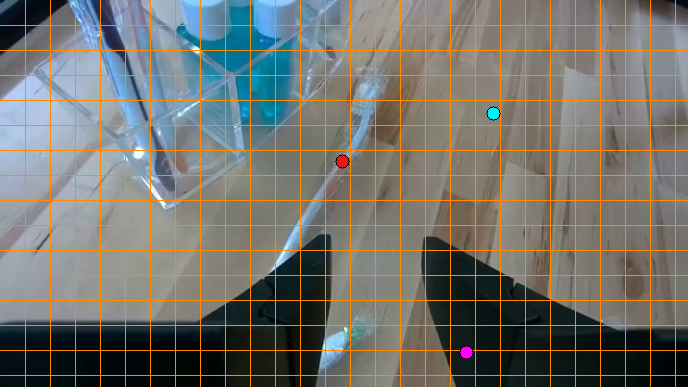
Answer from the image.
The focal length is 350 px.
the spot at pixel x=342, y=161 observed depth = 250 millimetres.
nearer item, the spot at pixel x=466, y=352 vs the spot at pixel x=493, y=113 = The spot at pixel x=466, y=352.
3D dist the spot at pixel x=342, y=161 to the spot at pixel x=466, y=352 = 186 millimetres.
